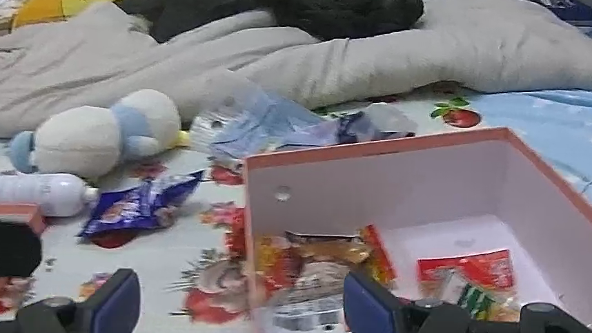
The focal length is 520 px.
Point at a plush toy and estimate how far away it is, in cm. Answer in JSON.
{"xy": [85, 143], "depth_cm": 68.9}
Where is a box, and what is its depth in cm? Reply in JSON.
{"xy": [453, 193], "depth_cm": 56.4}
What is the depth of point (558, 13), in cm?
166.7
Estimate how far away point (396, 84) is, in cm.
87.6
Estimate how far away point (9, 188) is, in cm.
66.7
